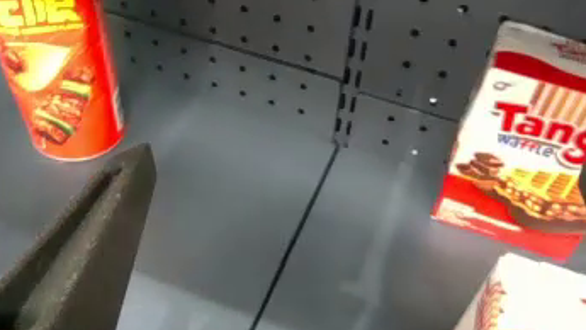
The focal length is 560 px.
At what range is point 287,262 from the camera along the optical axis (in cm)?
37.0

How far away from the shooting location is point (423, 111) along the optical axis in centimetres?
40.1

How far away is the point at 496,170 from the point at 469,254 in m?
0.07

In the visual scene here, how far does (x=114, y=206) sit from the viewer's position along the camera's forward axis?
9.9cm

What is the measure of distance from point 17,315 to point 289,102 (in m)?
0.36

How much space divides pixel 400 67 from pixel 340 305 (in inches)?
6.58

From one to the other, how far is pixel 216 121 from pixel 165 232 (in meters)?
0.12

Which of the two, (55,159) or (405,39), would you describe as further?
(55,159)

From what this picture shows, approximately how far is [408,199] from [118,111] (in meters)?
0.23

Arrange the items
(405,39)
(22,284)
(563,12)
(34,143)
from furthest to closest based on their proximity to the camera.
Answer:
(34,143) → (405,39) → (563,12) → (22,284)

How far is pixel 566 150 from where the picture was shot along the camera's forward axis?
0.33 m

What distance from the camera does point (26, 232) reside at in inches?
14.78

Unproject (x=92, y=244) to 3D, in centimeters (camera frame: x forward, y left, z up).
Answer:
(9.0, 3.2, -1.3)

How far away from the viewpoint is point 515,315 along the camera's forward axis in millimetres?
190

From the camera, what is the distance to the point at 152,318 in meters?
0.34

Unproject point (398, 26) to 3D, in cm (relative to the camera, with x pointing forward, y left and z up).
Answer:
(36.3, -7.1, 9.1)

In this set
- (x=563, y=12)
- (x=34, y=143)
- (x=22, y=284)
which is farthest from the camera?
(x=34, y=143)

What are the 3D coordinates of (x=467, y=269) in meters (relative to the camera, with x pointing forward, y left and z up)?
(0.373, -0.122, -0.073)

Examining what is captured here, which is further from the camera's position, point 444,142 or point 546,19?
point 444,142

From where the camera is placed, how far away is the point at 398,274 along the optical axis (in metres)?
0.37

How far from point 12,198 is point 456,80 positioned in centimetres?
31.7

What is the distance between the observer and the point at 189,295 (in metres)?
0.35

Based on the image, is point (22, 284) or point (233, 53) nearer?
point (22, 284)
